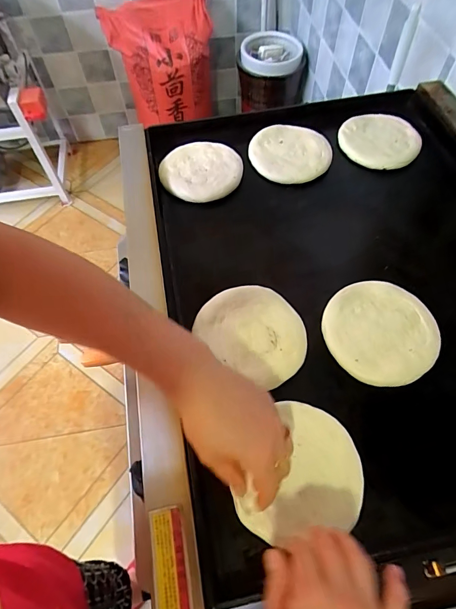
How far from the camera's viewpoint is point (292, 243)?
52.9cm

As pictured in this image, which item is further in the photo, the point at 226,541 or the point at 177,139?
the point at 177,139

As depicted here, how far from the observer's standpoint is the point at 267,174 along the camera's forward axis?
0.588 meters

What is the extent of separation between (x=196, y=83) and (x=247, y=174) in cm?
124.8

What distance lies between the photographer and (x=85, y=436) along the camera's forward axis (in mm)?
1229

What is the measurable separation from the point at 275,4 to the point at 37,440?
2.197 m

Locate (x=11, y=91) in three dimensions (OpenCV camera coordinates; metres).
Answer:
(-0.739, -0.727, 1.269)

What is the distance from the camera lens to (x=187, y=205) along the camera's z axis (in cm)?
57.8

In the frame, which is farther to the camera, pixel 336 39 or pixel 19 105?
pixel 336 39

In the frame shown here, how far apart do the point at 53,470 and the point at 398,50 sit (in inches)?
58.94

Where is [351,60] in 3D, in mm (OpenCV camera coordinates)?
(430, -850, 1289)

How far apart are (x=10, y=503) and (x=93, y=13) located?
1781mm

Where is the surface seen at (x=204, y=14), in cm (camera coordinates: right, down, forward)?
(-10.2, -127.4, 162.8)

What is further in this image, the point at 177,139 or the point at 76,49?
the point at 76,49

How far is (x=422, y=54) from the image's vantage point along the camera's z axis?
2.926 ft

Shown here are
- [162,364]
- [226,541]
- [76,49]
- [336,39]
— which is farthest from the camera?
[76,49]

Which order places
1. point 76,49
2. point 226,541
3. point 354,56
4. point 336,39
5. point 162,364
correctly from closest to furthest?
point 162,364
point 226,541
point 354,56
point 336,39
point 76,49

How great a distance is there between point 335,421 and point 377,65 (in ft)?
3.780

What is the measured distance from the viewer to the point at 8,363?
52.63 inches

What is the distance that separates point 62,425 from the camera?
123.9cm

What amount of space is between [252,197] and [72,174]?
5.354 feet

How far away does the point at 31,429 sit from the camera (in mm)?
1223

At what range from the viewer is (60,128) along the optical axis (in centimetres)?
176.2
